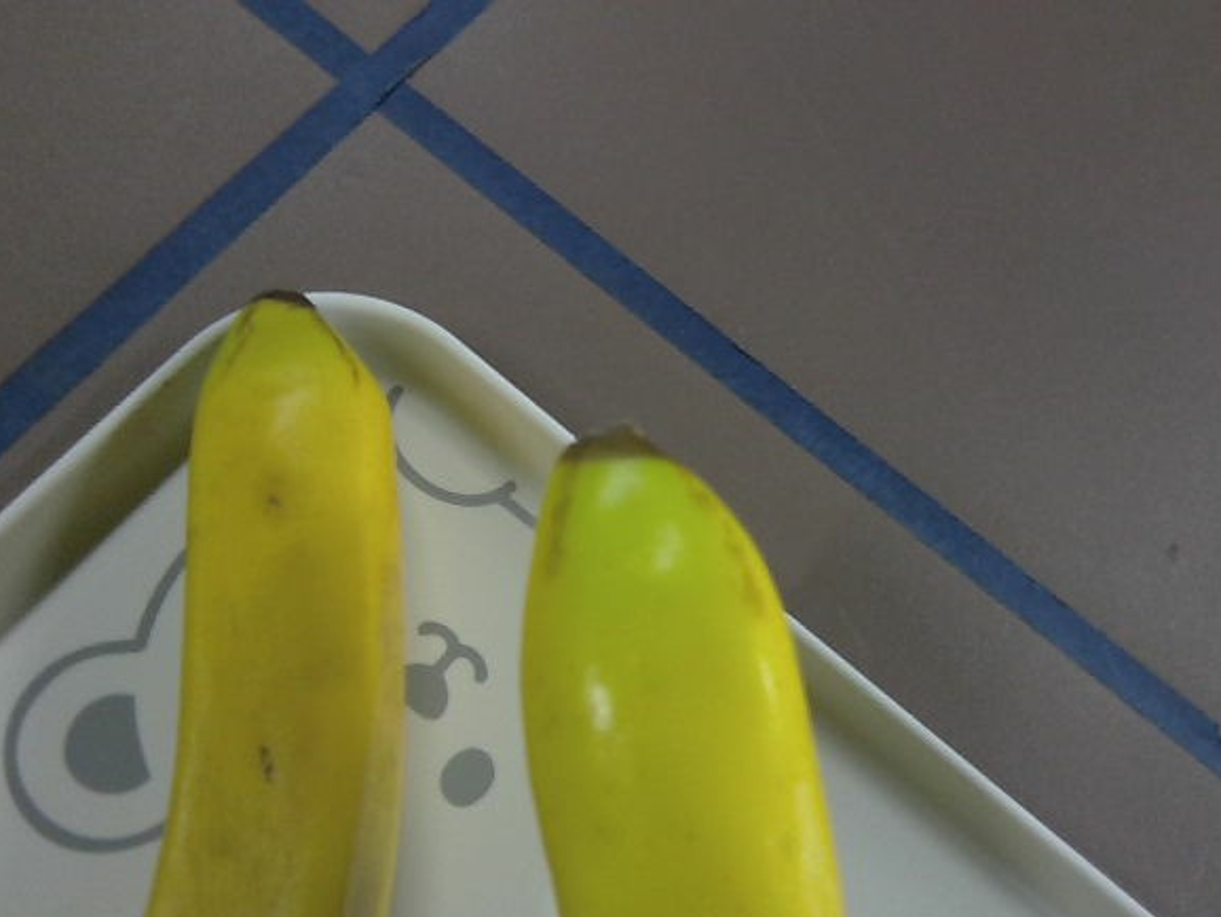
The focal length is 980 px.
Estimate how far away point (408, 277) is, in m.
0.20
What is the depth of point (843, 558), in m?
0.21
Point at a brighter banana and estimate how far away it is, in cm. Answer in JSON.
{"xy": [677, 740], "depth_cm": 11.3}
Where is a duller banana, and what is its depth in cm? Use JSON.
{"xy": [277, 677], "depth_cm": 14.2}
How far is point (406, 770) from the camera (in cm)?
17.8
